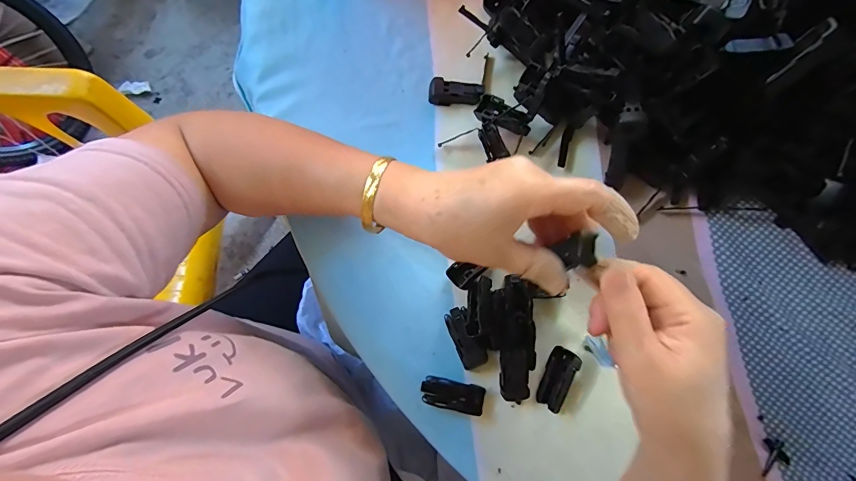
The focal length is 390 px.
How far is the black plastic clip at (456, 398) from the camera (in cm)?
30.2
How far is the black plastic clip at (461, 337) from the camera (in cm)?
30.8
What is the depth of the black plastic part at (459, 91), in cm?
34.7
